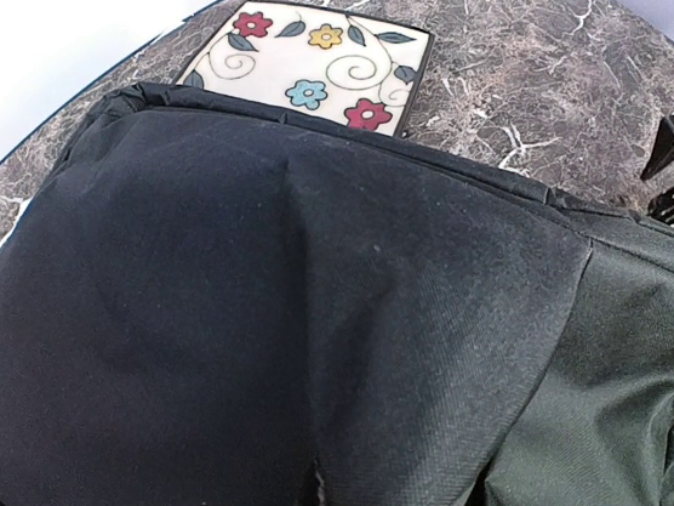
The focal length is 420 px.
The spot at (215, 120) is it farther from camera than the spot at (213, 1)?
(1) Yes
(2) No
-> 2
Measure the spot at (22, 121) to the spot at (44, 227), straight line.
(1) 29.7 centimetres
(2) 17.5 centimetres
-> 1
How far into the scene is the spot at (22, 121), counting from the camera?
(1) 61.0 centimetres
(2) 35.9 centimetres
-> 2
